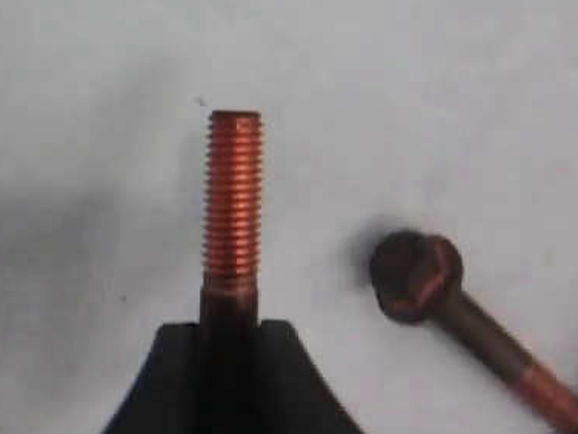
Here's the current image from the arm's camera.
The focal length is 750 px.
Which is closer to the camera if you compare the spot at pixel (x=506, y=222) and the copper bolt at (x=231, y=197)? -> The copper bolt at (x=231, y=197).
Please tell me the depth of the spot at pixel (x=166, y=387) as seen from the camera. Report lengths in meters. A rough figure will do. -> 0.09 m.
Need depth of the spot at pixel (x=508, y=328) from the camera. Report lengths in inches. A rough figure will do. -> 8 in.
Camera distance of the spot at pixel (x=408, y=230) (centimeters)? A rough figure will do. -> 17 cm.
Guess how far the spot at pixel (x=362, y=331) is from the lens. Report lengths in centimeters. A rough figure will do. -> 18 cm.
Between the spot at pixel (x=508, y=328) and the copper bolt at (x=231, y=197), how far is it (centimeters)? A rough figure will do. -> 11 cm.
